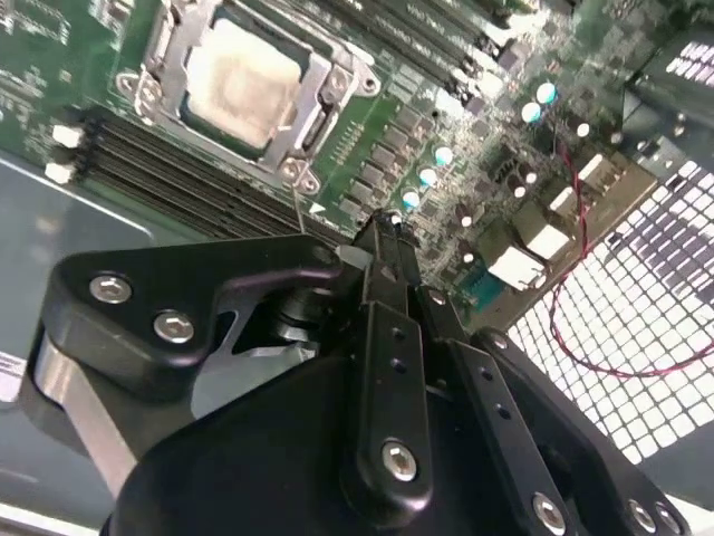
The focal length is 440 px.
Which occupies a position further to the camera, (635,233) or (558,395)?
(635,233)

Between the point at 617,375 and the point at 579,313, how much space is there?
0.116 feet

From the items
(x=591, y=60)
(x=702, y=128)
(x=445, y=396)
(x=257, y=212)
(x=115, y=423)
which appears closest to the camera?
(x=115, y=423)

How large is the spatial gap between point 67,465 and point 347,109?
0.17 meters

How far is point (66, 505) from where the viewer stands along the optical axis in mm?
125

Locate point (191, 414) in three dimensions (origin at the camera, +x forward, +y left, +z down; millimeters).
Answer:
(70, 26, 23)

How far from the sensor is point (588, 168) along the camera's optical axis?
0.641 feet

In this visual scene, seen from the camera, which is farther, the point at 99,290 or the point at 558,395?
the point at 558,395

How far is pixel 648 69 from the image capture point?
18.3cm

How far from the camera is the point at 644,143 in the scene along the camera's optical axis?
19.2 cm

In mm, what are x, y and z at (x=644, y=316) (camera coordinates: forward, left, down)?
(156, -103, 18)

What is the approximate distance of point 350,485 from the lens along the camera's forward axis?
60mm

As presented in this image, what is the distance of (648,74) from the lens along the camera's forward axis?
0.18 meters

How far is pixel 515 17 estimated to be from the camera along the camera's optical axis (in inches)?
6.82

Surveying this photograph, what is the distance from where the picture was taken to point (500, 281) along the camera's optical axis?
235 mm

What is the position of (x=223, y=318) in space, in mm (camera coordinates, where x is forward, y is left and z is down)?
(93, 28, 11)

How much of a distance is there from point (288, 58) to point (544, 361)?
0.549 ft

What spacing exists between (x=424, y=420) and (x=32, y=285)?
0.18 meters

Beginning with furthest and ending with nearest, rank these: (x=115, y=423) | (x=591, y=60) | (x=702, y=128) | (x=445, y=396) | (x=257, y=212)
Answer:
(x=257, y=212), (x=591, y=60), (x=702, y=128), (x=445, y=396), (x=115, y=423)

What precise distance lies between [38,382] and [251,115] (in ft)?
0.49

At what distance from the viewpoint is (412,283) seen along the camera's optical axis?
0.13 meters

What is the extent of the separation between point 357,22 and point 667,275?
15.2 cm

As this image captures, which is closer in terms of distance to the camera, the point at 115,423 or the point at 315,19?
the point at 115,423
